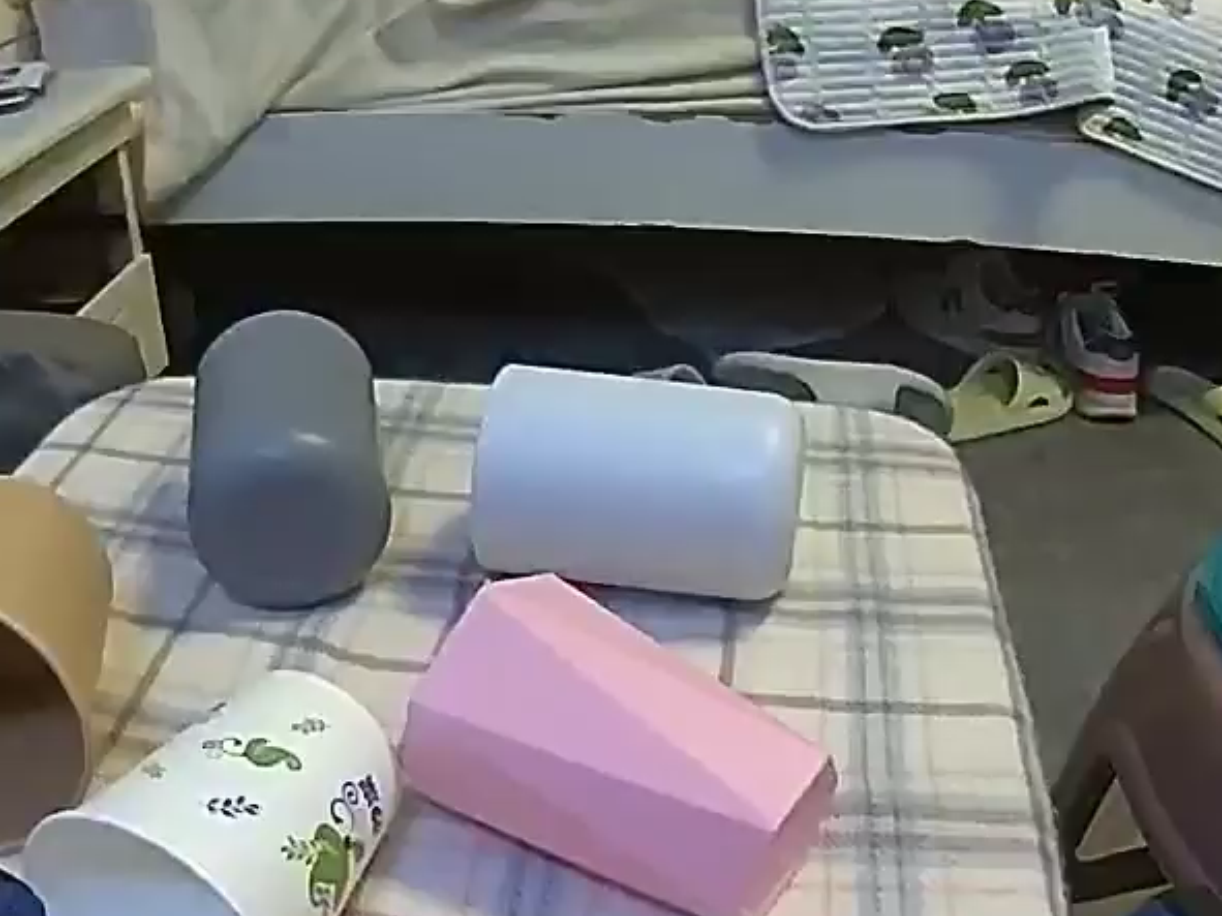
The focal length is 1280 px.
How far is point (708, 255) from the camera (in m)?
1.867
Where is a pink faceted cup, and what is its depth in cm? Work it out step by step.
Position in the image: (621, 751)
Edge pixels: (435, 653), (792, 874)
Size in the image = sqrt((792 - 435)**2 + (874 - 653)**2) = 420 px
Physical size ~ 10.4 cm
Distance from the camera = focal length * physical size / size in the image = 1280 * 10.4 / 420 = 31.7 cm
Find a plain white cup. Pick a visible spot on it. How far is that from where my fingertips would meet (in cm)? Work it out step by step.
Where the fingertips would meet: at (597, 868), depth ~ 12.9 cm
Plain white cup: at (642, 482), depth ~ 40.5 cm
Ahead = object depth - fingertip depth = 40.5 - 12.9 = 27.6 cm
Right of the fingertips ~ 1.6 cm
Down from the fingertips ~ -4.7 cm
Total distance = sqrt(ahead**2 + right**2 + down**2) = sqrt(27.6**2 + 1.6**2 + (-4.7)**2) = 28.0 cm
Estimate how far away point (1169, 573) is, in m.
1.298
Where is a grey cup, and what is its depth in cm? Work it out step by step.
Position in the image: (284, 462)
Edge pixels: (191, 461), (383, 461)
Size in the image = 383 - 191 = 192 px
Physical size ~ 6.5 cm
Distance from the camera = focal length * physical size / size in the image = 1280 * 6.5 / 192 = 43.3 cm
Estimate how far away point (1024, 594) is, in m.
1.272
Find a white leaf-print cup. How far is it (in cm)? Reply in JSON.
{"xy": [218, 855], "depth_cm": 25.5}
